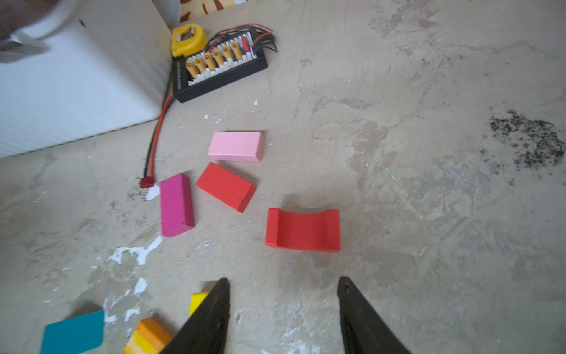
1. If you covered the right half of this photo with your hand, would most of the yellow tape measure still be visible?
Yes
2. If you counted objects on each side of the photo's vertical midline, which side's count, right or left, would leave out the yellow tape measure?
Right
3. Which would a tape measure from the camera show a smaller reading for, the red arch or the yellow tape measure?
The red arch
4. Dragging both straight at the camera, does the red arch reach it after the yellow tape measure?
No
